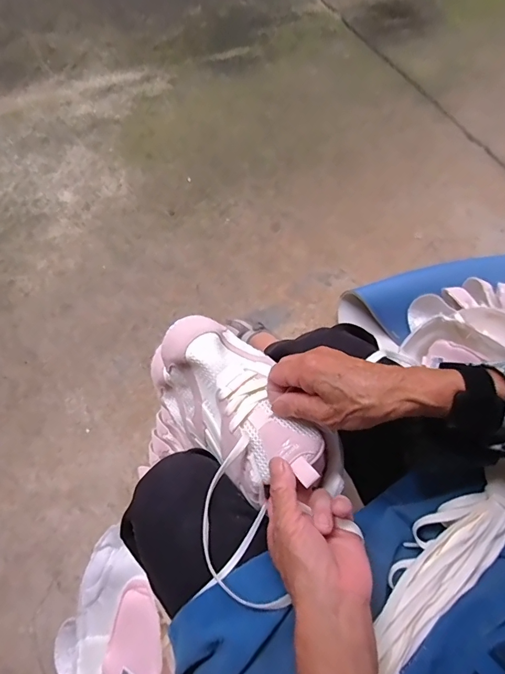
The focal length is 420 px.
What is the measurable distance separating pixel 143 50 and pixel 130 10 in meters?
0.54

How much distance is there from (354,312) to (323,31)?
1353mm

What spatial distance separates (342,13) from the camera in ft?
5.91

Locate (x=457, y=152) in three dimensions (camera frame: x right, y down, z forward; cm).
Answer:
(61.0, -55.1, 127.9)

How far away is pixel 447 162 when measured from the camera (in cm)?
125.0

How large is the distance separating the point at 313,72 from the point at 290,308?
1072 mm

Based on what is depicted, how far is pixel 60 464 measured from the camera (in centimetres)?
79.7

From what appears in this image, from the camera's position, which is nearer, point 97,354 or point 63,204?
point 97,354

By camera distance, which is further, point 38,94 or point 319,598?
point 38,94

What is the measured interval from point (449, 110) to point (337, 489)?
147.8cm

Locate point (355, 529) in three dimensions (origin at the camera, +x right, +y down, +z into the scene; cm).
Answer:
(8.3, 15.6, 34.2)

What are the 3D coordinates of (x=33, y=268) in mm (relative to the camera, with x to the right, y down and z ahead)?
(-567, -178, 1049)

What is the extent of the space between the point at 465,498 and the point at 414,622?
0.11 metres

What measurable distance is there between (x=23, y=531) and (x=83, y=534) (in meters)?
0.11

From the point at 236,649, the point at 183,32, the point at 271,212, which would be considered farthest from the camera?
the point at 183,32

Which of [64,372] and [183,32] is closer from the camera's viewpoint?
[64,372]

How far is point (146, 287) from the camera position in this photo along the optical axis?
1007mm

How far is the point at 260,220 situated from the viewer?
1125 millimetres

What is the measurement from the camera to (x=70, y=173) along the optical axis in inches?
48.44

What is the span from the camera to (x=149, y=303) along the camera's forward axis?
3.223ft

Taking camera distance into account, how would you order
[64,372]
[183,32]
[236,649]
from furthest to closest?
[183,32] > [64,372] > [236,649]

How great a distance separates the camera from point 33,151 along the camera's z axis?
1.29 meters

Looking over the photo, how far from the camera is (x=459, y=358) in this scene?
732mm
